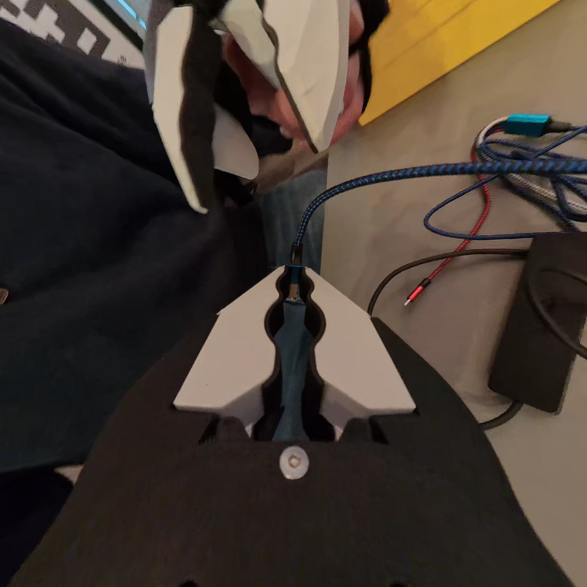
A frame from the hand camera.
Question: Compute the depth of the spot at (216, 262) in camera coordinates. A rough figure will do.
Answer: From the lens, the spot at (216, 262) is about 0.30 m away.

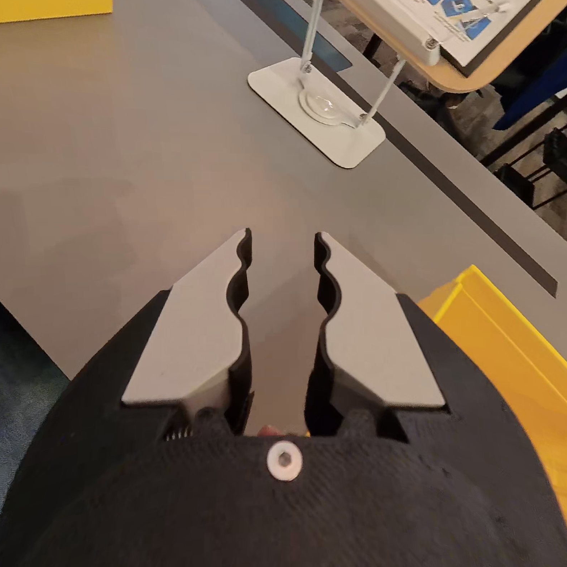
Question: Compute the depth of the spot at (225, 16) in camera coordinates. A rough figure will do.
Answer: From the lens, the spot at (225, 16) is about 0.48 m away.

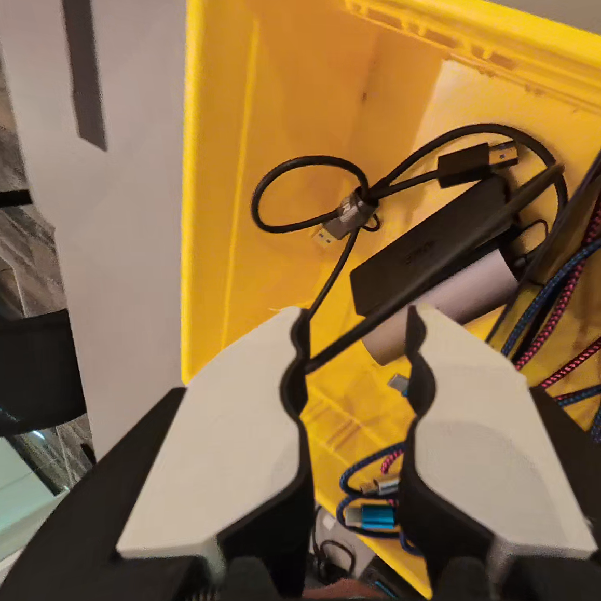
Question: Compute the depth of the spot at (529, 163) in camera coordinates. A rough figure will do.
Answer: From the lens, the spot at (529, 163) is about 0.19 m away.

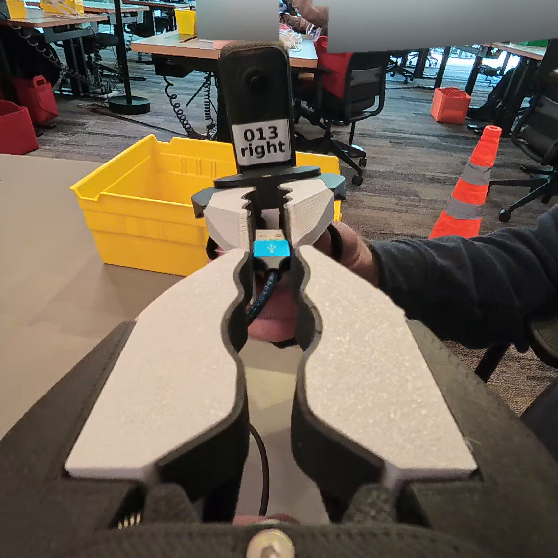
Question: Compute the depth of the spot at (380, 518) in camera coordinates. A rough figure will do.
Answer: From the lens, the spot at (380, 518) is about 0.06 m away.

